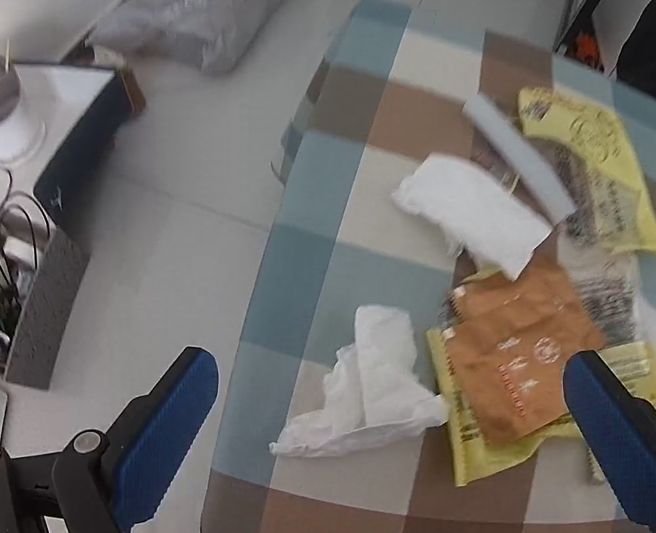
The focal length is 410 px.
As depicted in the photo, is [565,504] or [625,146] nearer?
[565,504]

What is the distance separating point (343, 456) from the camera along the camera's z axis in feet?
0.544

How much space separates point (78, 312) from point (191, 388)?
68.4cm

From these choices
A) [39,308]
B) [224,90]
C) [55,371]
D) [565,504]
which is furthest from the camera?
[224,90]

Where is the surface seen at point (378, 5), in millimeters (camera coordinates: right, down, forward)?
(33, -201, 270)

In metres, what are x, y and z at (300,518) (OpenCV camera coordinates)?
(-0.016, 0.110, 0.156)

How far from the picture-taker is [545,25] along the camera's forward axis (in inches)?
35.51

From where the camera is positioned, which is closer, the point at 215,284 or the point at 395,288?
the point at 395,288

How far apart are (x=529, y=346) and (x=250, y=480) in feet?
0.447

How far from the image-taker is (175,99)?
795mm

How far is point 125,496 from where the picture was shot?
61 mm

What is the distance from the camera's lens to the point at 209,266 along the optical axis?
2.178 feet

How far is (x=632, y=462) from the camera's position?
0.192 feet

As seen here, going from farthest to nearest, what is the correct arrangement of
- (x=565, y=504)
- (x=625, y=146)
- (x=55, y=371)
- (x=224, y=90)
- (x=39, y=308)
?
(x=224, y=90)
(x=55, y=371)
(x=39, y=308)
(x=625, y=146)
(x=565, y=504)

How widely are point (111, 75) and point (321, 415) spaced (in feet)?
2.137

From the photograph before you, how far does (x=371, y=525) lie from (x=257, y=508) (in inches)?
1.98

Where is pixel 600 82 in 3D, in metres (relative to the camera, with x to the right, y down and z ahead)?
(0.207, -0.142, 0.243)

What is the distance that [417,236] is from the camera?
0.660 ft

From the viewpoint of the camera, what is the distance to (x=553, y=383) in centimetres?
15.1

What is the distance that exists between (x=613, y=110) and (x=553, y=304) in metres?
0.181

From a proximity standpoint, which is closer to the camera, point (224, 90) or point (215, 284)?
point (215, 284)

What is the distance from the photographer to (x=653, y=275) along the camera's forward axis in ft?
0.619

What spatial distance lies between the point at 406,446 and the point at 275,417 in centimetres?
5.8
